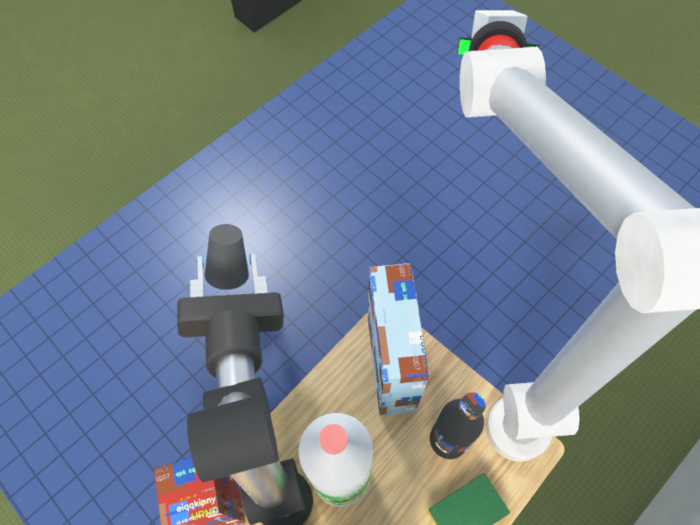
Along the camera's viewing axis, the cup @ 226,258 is 37 inches out.
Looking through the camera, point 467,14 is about 54 inches away.
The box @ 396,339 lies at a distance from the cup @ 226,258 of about 12 inches.
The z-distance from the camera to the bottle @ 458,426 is 31 inches.
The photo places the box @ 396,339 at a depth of 32 inches.
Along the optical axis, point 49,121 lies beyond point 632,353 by 66 inches.
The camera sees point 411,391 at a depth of 34 inches.
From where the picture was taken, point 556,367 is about 27 inches away.
